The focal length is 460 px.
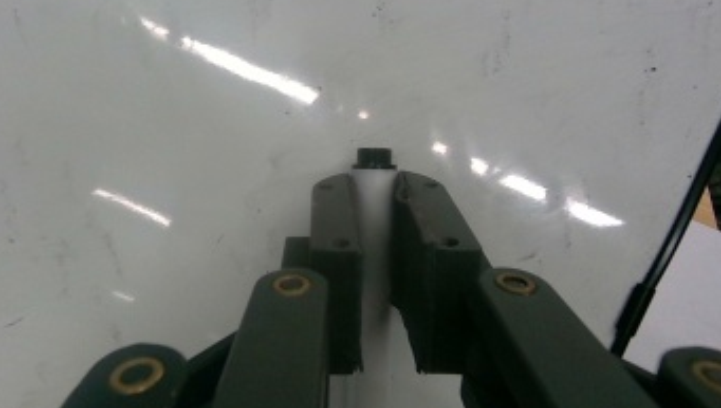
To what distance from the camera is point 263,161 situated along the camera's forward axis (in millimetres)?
111

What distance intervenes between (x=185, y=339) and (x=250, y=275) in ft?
0.076

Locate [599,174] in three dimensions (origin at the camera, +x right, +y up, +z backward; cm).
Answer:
(5.7, 0.7, -11.3)

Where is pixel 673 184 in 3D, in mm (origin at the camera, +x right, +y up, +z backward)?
(74, 5, -113)

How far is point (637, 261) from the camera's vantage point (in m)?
0.114

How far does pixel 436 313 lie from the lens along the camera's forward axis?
7.5 cm

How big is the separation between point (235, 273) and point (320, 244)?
46mm

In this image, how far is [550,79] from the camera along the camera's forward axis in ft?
0.368

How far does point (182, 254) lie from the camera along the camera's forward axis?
0.112 meters

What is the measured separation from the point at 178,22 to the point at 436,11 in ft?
0.209

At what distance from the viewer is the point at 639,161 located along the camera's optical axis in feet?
0.371

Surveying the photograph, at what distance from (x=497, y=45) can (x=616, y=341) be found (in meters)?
0.076

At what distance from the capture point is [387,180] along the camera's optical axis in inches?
3.83

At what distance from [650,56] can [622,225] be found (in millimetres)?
41

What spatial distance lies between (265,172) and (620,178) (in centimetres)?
8.5

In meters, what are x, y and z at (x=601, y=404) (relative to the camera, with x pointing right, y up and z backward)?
(0.025, -0.021, -0.050)

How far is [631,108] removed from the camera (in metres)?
0.113

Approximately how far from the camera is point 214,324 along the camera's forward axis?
0.113 metres
